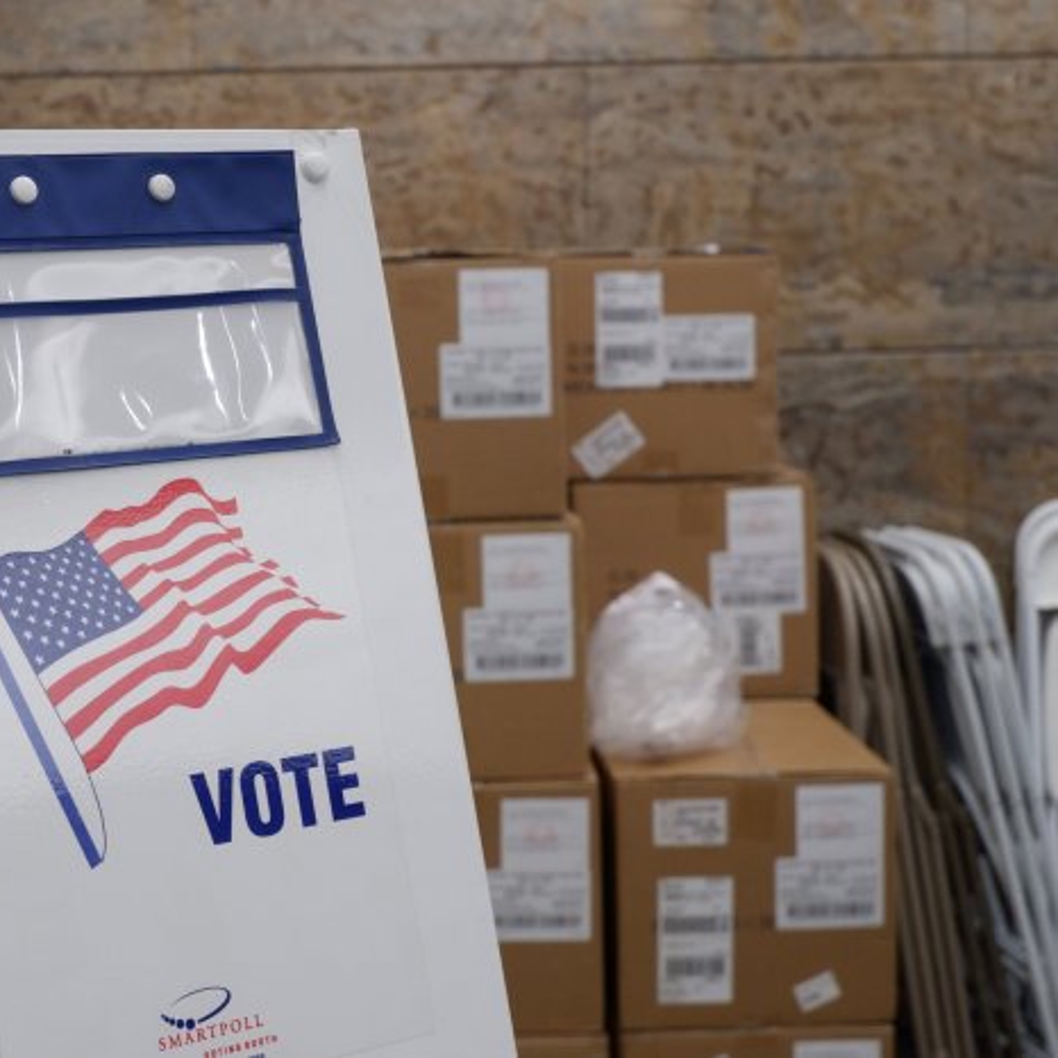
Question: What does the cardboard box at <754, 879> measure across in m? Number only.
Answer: 0.40

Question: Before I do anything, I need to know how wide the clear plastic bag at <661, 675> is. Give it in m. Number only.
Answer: 0.20

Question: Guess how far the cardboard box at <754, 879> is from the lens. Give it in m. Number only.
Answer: 3.78

